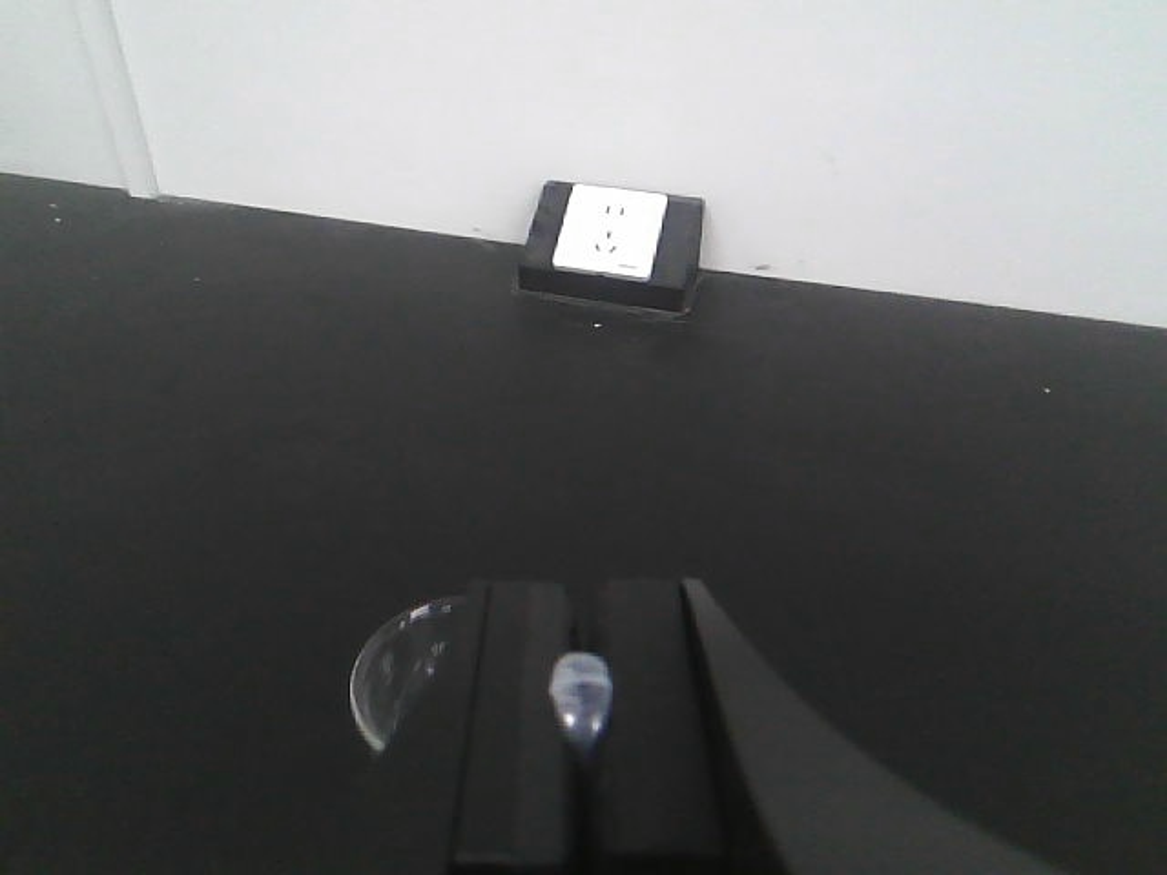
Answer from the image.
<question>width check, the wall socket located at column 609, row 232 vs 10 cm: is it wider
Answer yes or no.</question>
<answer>No.</answer>
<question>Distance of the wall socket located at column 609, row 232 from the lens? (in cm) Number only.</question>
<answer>76.7</answer>
